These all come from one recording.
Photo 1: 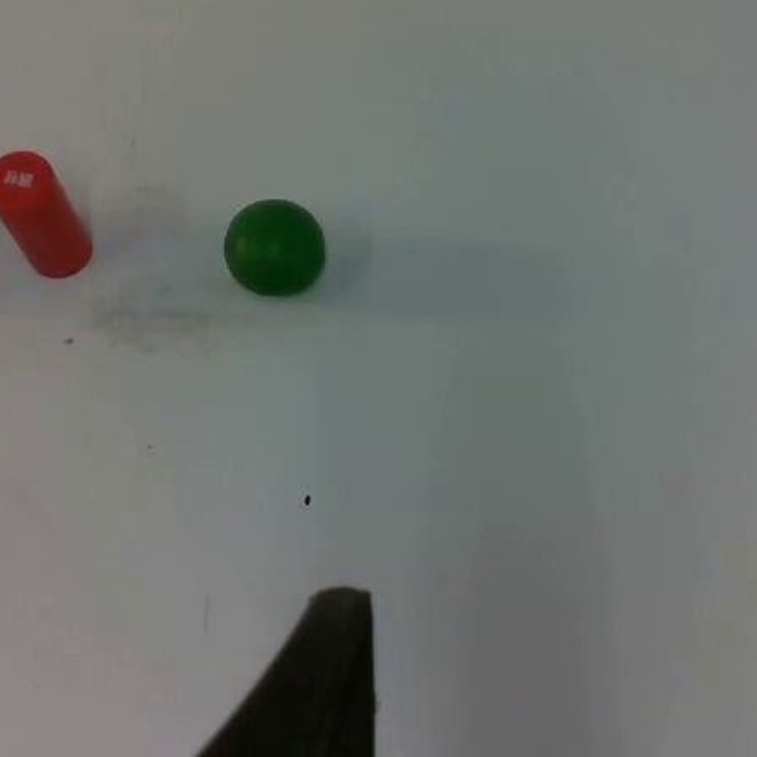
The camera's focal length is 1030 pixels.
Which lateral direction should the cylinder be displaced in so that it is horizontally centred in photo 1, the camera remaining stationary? right
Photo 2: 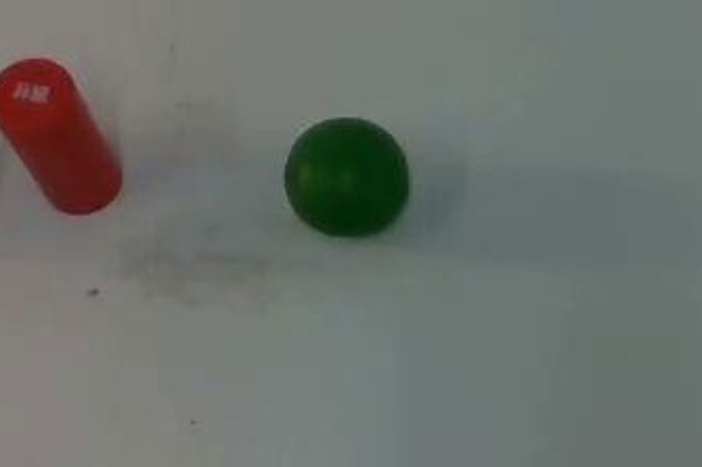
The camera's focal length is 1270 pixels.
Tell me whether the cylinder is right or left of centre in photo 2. left
